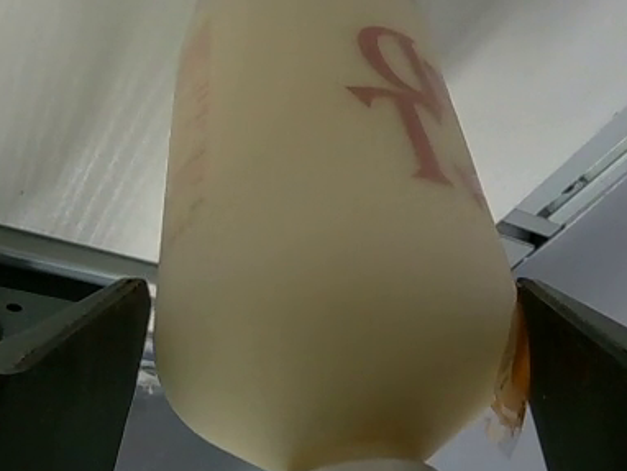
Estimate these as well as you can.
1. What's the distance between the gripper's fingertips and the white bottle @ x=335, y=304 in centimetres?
4.4 centimetres
